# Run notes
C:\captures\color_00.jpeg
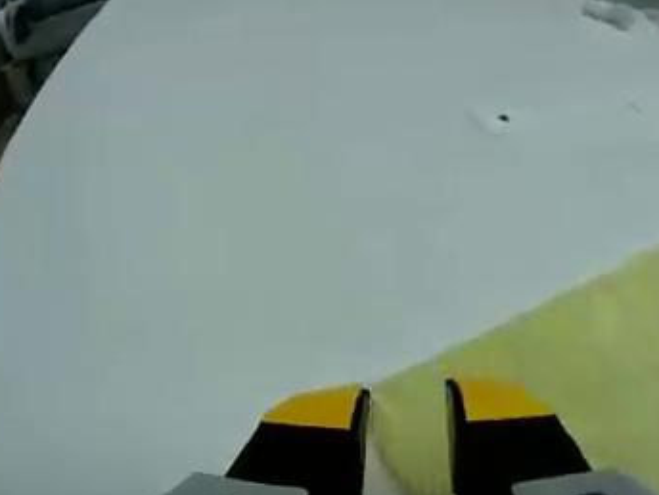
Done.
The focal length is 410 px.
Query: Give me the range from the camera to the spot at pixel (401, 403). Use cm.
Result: 18.3 centimetres
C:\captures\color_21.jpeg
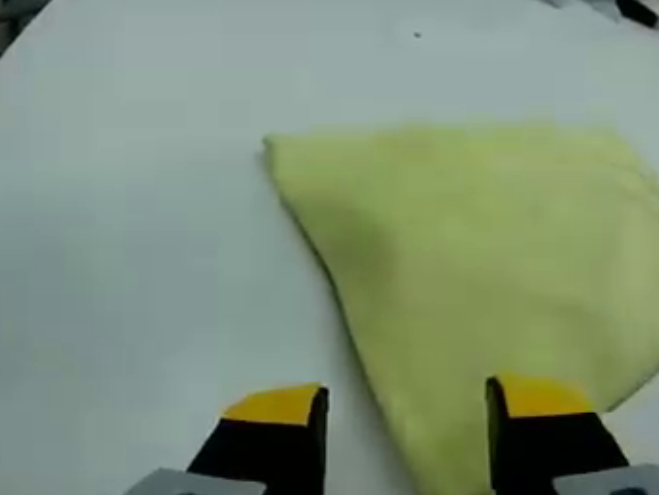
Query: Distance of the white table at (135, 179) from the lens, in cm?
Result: 21.8 centimetres
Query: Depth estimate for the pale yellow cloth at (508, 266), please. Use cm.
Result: 20.4 centimetres
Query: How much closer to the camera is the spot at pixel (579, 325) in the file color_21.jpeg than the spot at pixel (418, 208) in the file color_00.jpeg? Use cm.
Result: 8.3 centimetres
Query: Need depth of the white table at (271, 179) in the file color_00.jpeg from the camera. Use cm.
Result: 28.2 centimetres
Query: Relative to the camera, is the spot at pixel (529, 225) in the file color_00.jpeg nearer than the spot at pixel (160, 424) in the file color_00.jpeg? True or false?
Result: False
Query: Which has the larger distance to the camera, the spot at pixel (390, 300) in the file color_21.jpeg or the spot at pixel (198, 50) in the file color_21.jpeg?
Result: The spot at pixel (198, 50) in the file color_21.jpeg
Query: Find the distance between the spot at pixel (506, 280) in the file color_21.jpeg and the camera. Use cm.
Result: 19.7 centimetres
